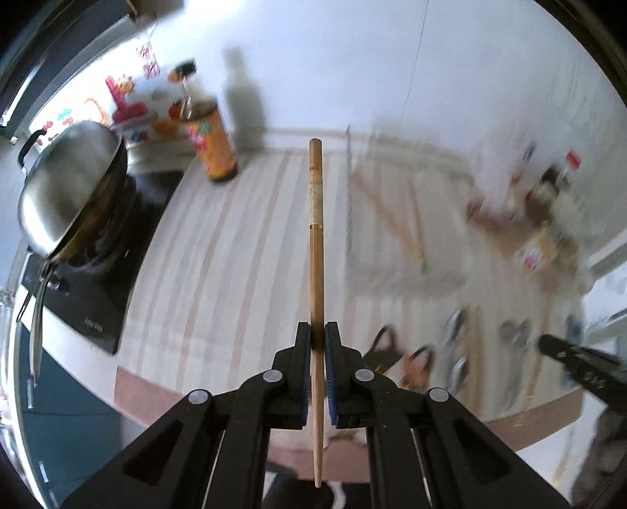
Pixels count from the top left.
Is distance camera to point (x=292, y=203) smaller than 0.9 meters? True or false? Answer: true
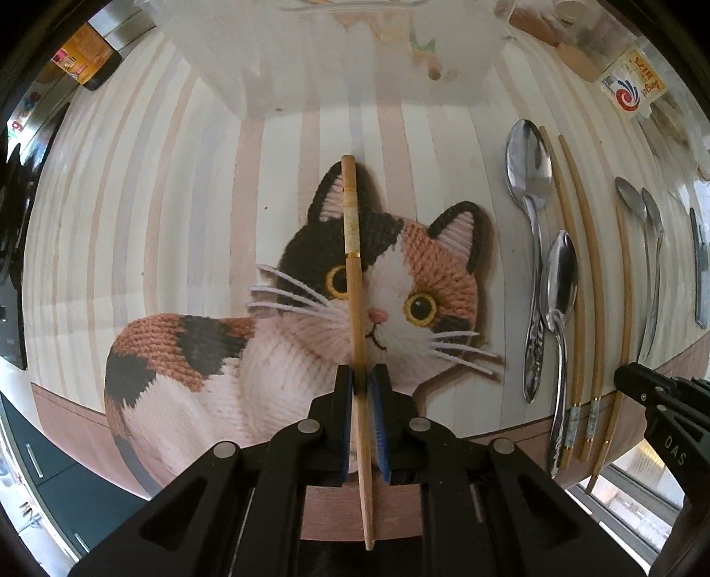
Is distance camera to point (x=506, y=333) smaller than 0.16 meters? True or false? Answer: true
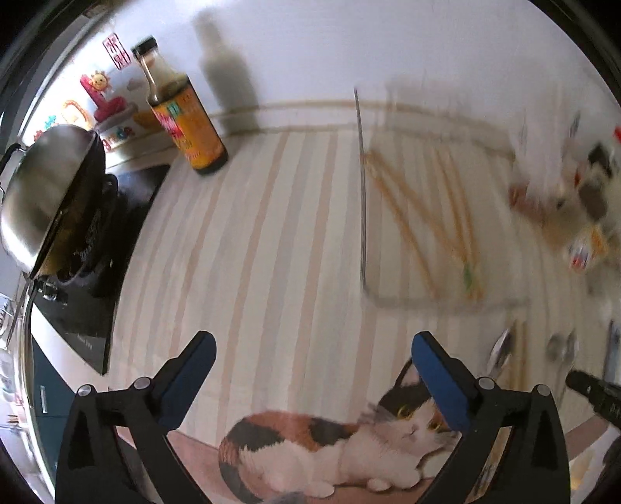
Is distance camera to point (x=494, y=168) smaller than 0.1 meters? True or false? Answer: false
